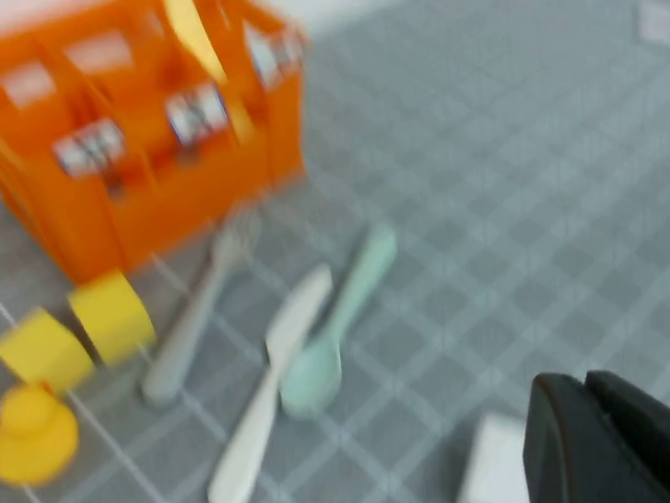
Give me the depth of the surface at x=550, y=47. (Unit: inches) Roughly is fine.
25 inches.
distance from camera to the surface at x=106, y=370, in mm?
397 millimetres.
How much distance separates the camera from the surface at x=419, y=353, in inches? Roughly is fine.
16 inches.
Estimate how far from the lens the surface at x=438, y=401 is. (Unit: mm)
385 millimetres.
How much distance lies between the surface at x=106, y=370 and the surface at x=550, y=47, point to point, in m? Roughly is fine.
0.51 metres.
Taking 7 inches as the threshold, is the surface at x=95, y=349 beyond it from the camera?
Yes.
